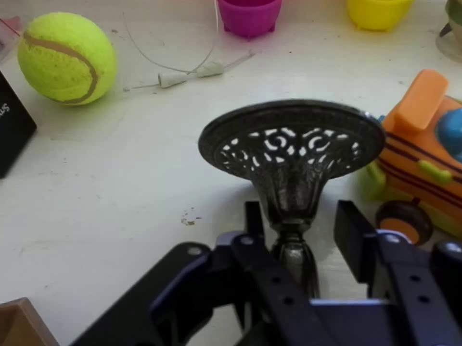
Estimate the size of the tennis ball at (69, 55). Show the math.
True span ≈ 6.2 cm
Endpoints: (48, 98), (88, 18)
Span in the image = √((88 - 48)² + (98 - 18)²) = 89 px
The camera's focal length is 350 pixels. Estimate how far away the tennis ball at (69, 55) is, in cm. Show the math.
Distance = focal length × true span / span in the image = 350 × 6.2 / 89 = 24.4 cm
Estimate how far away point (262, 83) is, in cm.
28.8
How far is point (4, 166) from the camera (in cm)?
23.1
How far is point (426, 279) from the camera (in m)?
0.096
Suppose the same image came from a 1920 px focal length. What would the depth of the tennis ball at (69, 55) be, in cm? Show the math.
Distance = focal length × true span / span in the image = 1920 × 6.2 / 89 = 133.8 cm
